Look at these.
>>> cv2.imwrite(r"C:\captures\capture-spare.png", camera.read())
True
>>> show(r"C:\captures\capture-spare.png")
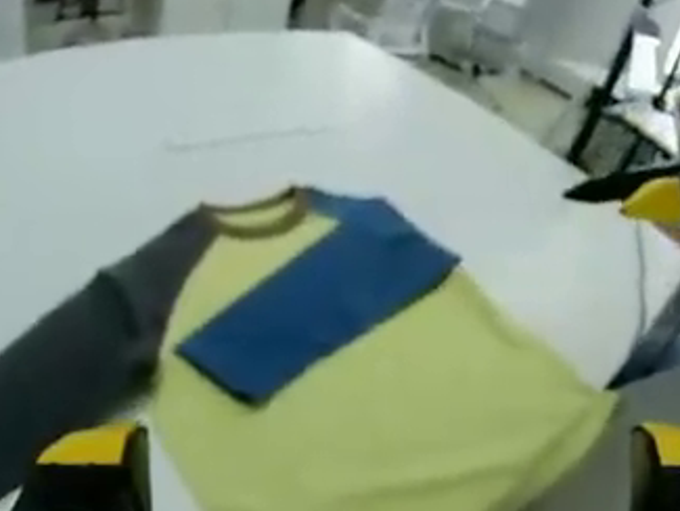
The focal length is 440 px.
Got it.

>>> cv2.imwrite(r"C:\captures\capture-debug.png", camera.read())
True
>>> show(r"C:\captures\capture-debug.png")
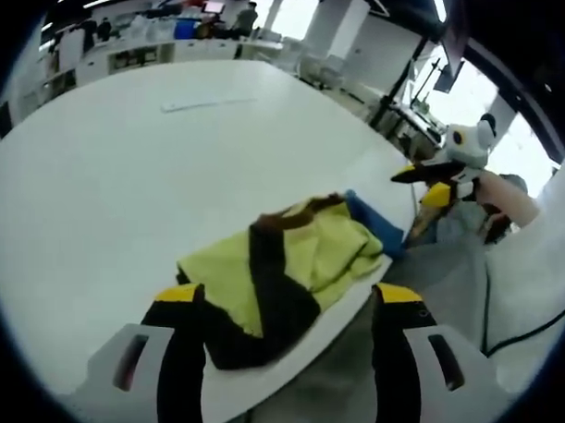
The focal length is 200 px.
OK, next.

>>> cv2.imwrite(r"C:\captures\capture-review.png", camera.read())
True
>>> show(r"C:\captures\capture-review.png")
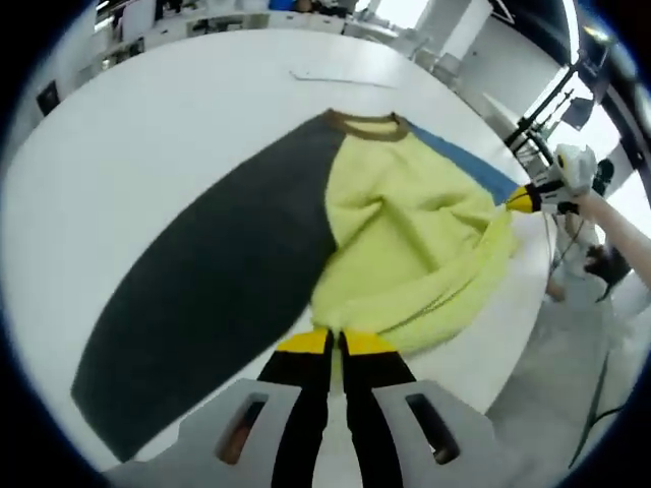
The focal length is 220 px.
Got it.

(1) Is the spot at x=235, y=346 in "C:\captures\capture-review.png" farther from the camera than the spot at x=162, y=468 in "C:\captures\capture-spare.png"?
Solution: no
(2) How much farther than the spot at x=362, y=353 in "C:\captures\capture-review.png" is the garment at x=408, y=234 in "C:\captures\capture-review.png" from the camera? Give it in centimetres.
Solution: 10.5 centimetres
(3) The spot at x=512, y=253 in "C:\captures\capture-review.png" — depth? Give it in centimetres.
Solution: 25.9 centimetres
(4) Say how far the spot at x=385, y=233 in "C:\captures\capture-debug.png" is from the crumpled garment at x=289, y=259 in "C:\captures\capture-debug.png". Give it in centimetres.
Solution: 21.7 centimetres
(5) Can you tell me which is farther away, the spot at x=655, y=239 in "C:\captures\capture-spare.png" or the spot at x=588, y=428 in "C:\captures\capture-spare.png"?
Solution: the spot at x=655, y=239 in "C:\captures\capture-spare.png"
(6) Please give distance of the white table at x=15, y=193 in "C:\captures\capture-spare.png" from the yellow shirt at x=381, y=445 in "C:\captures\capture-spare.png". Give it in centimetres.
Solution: 51.1 centimetres
